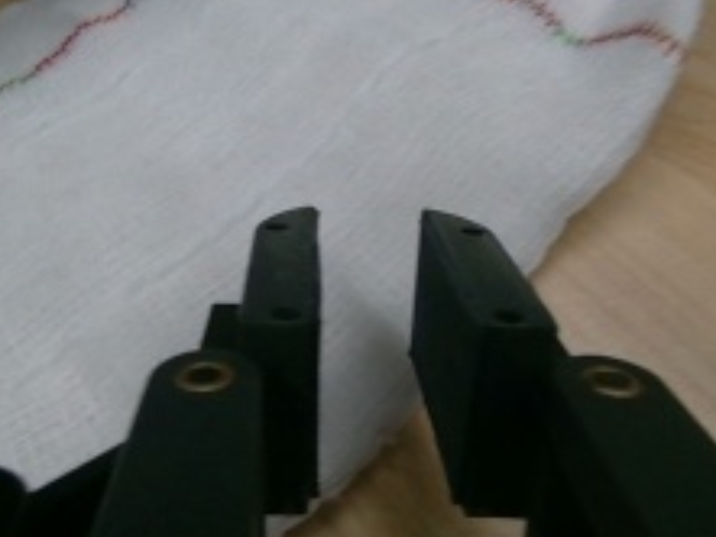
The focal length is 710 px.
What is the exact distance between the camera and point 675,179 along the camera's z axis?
0.139m

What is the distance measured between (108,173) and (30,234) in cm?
2.0

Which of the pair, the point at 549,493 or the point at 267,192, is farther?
the point at 267,192

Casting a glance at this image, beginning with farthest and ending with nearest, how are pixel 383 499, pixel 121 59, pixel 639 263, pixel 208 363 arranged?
pixel 121 59
pixel 639 263
pixel 383 499
pixel 208 363

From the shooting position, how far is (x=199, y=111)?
0.484 ft

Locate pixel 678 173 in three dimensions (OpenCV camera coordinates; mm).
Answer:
(62, -19, 140)

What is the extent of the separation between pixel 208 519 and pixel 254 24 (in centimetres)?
13.0

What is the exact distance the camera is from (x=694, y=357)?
0.121 metres

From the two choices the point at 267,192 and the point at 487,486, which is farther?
the point at 267,192

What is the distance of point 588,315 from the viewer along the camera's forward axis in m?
0.126

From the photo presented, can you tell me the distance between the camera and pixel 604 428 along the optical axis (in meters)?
0.064

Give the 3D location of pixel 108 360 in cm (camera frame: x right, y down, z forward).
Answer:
(-4.3, 1.6, 11.8)

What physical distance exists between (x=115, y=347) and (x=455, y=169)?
0.228ft

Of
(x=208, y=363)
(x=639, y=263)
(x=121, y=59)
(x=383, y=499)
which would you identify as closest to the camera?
(x=208, y=363)

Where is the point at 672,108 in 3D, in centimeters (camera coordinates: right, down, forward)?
(6.4, -3.3, 14.8)

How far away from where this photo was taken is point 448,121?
138 mm

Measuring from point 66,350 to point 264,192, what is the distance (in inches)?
1.83

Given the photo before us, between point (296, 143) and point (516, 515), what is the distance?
3.37 inches

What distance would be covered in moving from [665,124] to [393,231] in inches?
2.48

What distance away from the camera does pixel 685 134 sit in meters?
0.145

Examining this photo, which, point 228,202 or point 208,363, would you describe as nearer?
point 208,363

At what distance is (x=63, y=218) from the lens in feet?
0.441

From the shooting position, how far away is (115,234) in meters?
0.132
